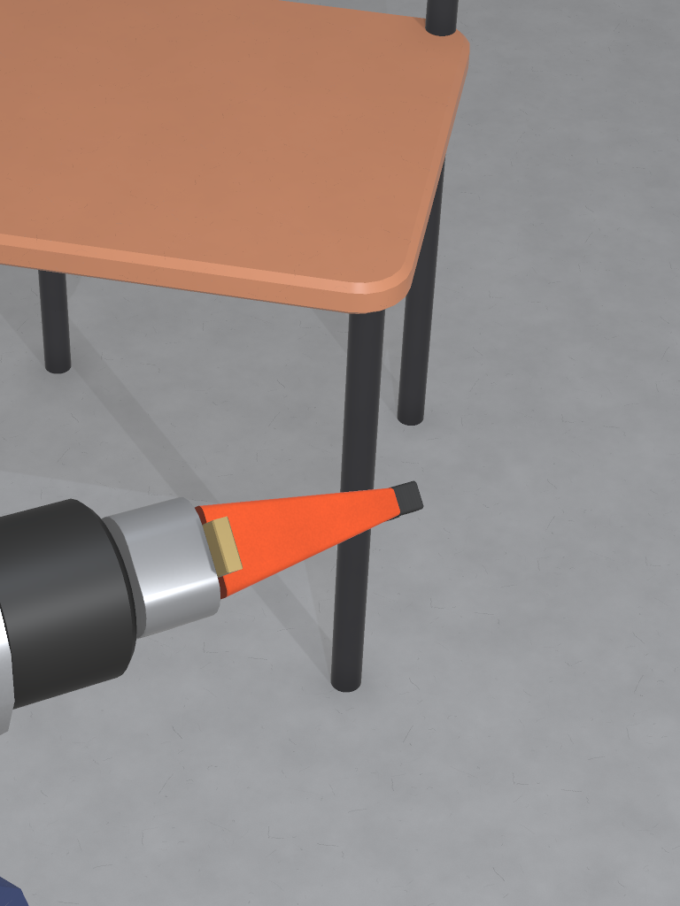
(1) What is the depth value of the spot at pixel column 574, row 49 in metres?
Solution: 2.77 m.
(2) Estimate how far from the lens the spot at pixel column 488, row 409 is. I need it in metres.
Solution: 2.21 m.
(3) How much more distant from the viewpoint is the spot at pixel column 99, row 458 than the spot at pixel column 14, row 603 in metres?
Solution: 1.46 m.
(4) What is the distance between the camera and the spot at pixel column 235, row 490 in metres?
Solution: 2.10 m.
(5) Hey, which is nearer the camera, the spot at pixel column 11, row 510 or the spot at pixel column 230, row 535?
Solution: The spot at pixel column 230, row 535.
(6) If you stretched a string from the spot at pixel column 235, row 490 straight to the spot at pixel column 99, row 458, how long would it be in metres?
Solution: 0.14 m.
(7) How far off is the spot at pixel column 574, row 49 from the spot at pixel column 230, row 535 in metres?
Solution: 2.18 m.
